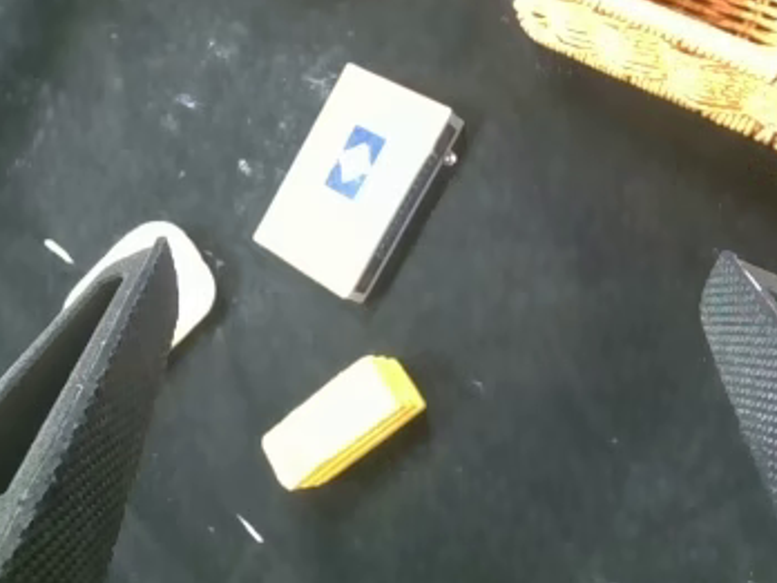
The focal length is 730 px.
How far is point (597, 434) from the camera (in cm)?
29.4
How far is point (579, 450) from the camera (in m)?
0.296
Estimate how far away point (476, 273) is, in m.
0.326
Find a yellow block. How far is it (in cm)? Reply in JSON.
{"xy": [342, 423], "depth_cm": 30.9}
